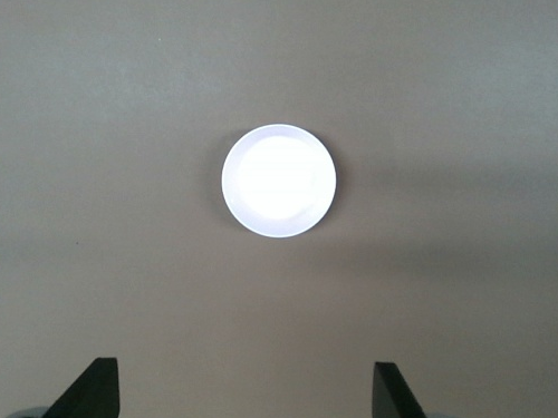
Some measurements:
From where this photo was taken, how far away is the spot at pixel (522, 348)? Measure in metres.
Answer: The depth is 0.526 m.
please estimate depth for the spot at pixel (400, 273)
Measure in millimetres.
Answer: About 514 mm from the camera.
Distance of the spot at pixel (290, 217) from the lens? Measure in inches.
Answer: I'd estimate 19.2 in.
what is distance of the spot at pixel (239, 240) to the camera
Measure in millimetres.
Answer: Depth: 513 mm.
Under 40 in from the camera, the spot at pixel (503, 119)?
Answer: Yes
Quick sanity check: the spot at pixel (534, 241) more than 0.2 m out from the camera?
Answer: Yes
